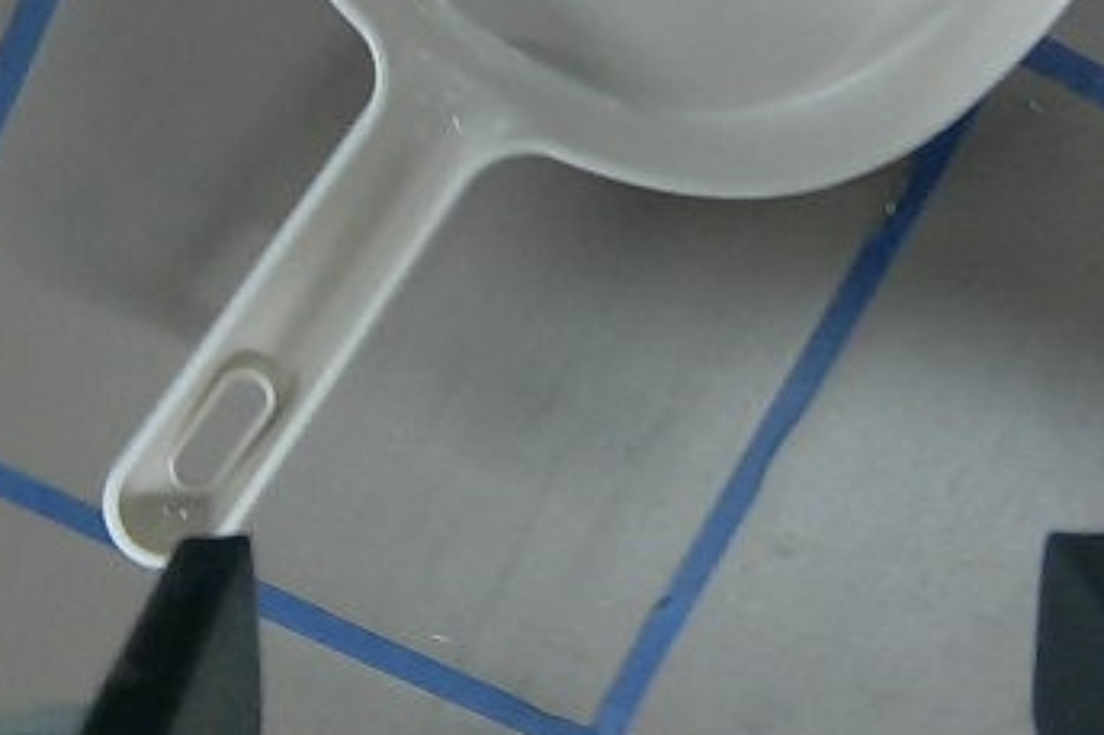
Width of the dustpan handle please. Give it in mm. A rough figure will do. 29
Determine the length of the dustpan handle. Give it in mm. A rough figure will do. 137
